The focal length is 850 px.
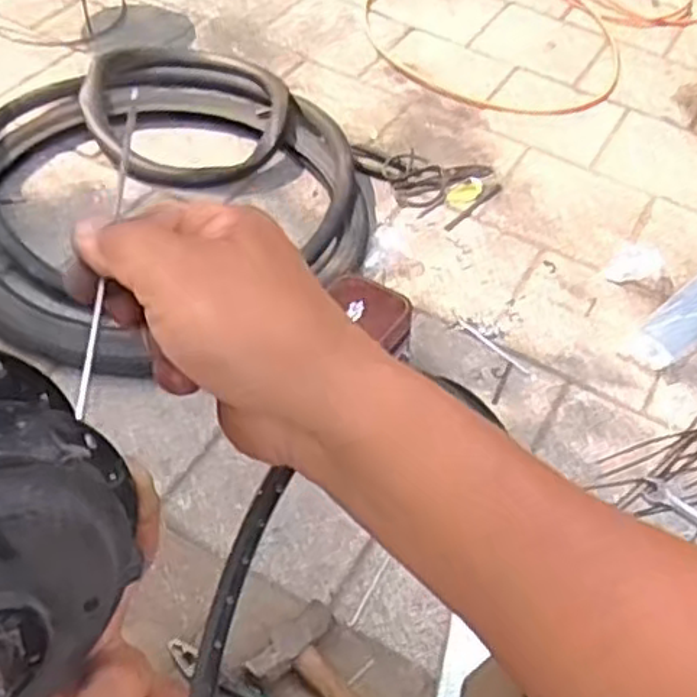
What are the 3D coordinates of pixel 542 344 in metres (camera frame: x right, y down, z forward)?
(0.290, -0.005, 1.254)

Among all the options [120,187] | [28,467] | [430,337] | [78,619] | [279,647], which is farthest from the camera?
[120,187]

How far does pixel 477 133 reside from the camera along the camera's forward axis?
5.003 feet

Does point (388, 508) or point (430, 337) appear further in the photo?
point (430, 337)

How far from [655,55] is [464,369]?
0.931m

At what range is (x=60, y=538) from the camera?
271 millimetres

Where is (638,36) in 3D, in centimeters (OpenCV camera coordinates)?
(60.4, -64.9, 175.5)

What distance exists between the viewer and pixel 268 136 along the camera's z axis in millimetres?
1436

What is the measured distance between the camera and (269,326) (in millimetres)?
297

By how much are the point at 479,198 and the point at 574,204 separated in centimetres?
16.5

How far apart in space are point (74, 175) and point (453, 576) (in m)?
1.240

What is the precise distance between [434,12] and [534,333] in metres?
0.870

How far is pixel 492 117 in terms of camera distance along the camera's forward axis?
5.140 feet

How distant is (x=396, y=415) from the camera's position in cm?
30.0

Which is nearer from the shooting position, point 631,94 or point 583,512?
point 583,512

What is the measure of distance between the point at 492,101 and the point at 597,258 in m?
0.421

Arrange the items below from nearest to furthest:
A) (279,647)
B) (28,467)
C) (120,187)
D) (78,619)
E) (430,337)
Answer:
1. (28,467)
2. (78,619)
3. (279,647)
4. (430,337)
5. (120,187)

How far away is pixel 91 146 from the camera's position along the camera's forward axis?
1418mm

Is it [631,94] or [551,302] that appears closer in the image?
[551,302]

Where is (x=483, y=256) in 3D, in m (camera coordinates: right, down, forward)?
(0.218, -0.148, 1.358)

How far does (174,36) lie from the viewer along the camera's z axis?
162.7cm

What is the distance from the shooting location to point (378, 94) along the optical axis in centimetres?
157.8

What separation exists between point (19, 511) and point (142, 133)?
126.2cm
